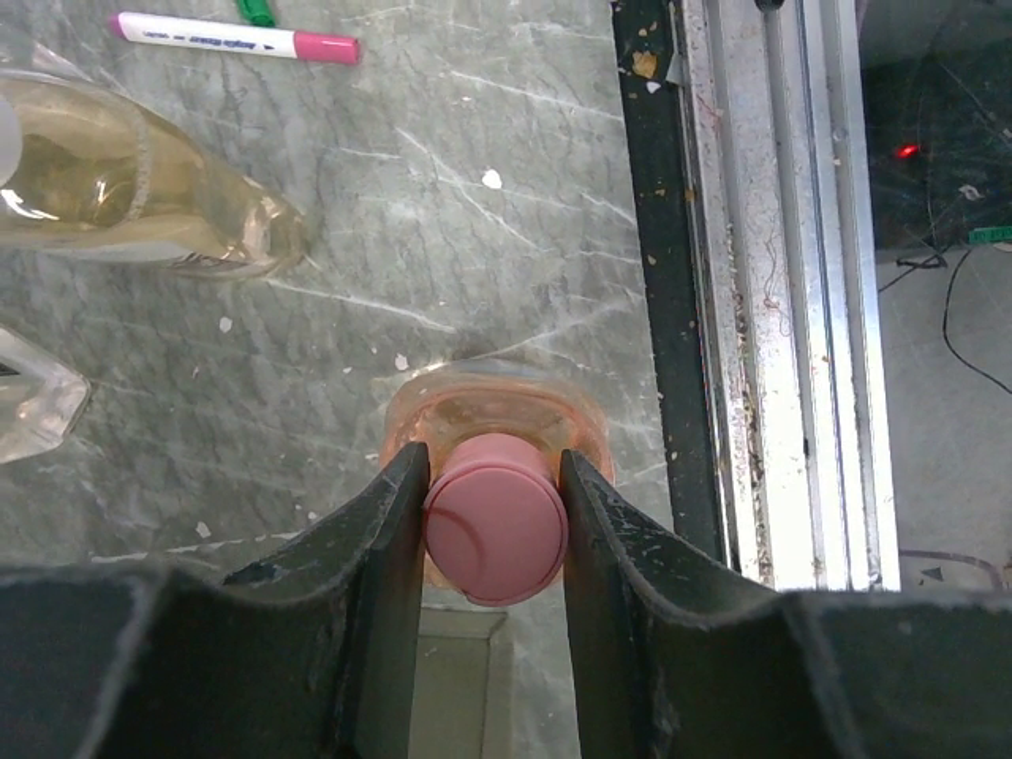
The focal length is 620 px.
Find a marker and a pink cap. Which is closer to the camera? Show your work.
Marker: at (138, 27), depth ≈ 30.4 cm
Pink cap: at (497, 525), depth ≈ 12.5 cm
Comparison: 12.5 < 30.4
Answer: pink cap
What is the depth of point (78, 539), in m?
0.33
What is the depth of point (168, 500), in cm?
33.3
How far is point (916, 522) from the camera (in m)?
1.10
